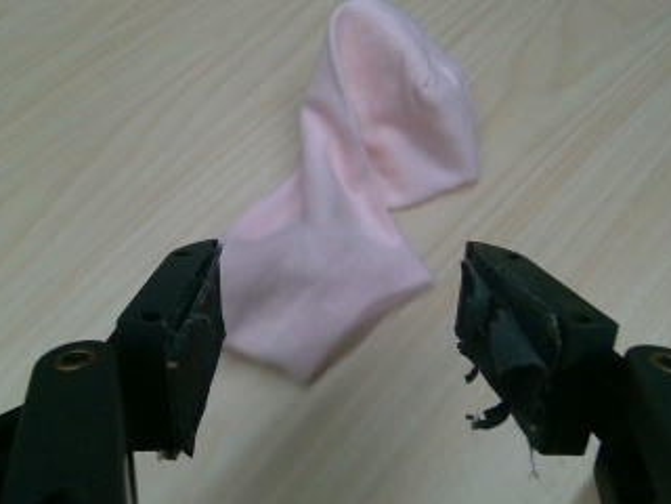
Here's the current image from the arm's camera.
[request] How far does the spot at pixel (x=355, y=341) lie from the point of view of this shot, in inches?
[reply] 6.4 inches
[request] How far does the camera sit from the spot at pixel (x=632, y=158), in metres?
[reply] 0.200 metres
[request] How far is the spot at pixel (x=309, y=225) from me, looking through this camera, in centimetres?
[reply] 15.9 centimetres
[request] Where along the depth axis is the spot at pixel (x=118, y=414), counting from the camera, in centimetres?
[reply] 5.6 centimetres
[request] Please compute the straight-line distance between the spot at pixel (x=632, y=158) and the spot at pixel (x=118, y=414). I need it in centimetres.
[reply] 21.8 centimetres
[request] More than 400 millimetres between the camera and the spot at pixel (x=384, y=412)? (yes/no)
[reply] no
